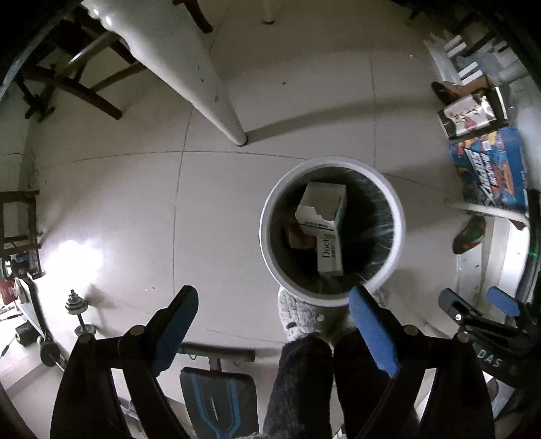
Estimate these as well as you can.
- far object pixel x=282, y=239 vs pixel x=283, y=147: pixel x=283, y=147
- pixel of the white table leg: x=189, y=68
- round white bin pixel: x=333, y=231
